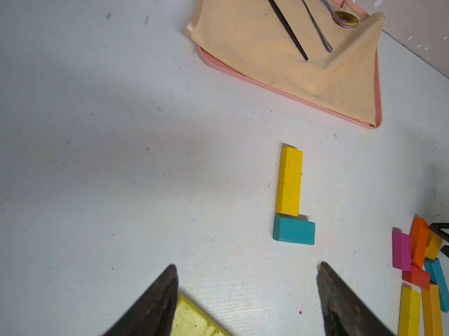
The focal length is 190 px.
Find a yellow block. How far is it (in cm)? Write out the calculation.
Position in the image: (289, 187)
Opposite edges: (287, 214), (291, 147)
Size in pixels = √((291 - 287)² + (214 - 147)²) = 67 px
True size ≈ 9.0 cm
Depth = focal length × true size / size in pixels = 190 × 9.0 / 67 = 25.5 cm
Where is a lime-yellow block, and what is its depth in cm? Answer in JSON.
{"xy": [410, 301], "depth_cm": 32.5}
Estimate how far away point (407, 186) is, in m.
0.41
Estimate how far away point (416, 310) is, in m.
0.33
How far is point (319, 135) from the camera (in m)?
0.32
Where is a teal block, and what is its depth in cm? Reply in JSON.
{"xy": [292, 230], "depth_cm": 25.3}
